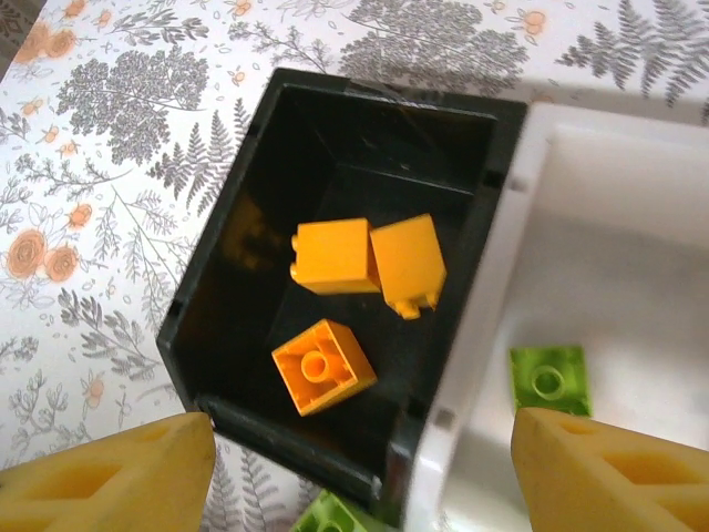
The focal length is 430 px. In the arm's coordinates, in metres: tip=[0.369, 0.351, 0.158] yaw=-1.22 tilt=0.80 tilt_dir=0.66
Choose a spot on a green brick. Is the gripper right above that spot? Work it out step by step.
Green brick: pixel (548, 380)
Spot straight below the gripper: (414, 421)
Gap right in the image ≈ 0.050 m
Gap up in the image ≈ 0.015 m
Image right, in the arm's axes = (cos(yaw), sin(yaw)) = (cos(-1.22), sin(-1.22)) = (0.344, -0.939)
Image up, in the arm's axes = (-sin(yaw), cos(yaw)) = (0.939, 0.344)
Move = gap right × image right + gap up × image up = 0.050 × (0.344, -0.939) + 0.015 × (0.939, 0.344) = (0.031, -0.042) m
Goal = tip + move = (0.369, 0.351) + (0.031, -0.042) = (0.400, 0.309) m
Length of the move = √(0.031² + (-0.042)²) = 0.052 m
Lined up (within 0.02 m)? 0.052 ≥ 0.02, so no
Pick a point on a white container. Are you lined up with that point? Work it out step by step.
White container: pixel (620, 278)
Spot straight below the gripper: (414, 421)
Gap right in the image ≈ 0.092 m
Gap up in the image ≈ 0.062 m
Image right, in the arm's axes = (cos(yaw), sin(yaw)) = (cos(-1.22), sin(-1.22)) = (0.344, -0.939)
Image up, in the arm's axes = (-sin(yaw), cos(yaw)) = (0.939, 0.344)
Move = gap right × image right + gap up × image up = 0.092 × (0.344, -0.939) + 0.062 × (0.939, 0.344) = (0.090, -0.065) m
Goal = tip + move = (0.369, 0.351) + (0.090, -0.065) = (0.459, 0.286) m
Length of the move = √(0.090² + (-0.065)²) = 0.111 m
Lined up (within 0.02 m)? 0.111 ≥ 0.02, so no
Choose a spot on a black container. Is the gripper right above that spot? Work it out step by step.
Black container: pixel (212, 334)
Spot straight below the gripper: (414, 421)
Gap right in the image ≈ -0.101 m
Gap up in the image ≈ 0.039 m
Image right, in the arm's axes = (cos(yaw), sin(yaw)) = (cos(-1.22), sin(-1.22)) = (0.344, -0.939)
Image up, in the arm's axes = (-sin(yaw), cos(yaw)) = (0.939, 0.344)
Move = gap right × image right + gap up × image up = -0.101 × (0.344, -0.939) + 0.039 × (0.939, 0.344) = (0.002, 0.108) m
Goal = tip + move = (0.369, 0.351) + (0.002, 0.108) = (0.371, 0.459) m
Length of the move = √(0.002² + 0.108²) = 0.108 m
Lined up (within 0.02 m)? 0.108 ≥ 0.02, so no
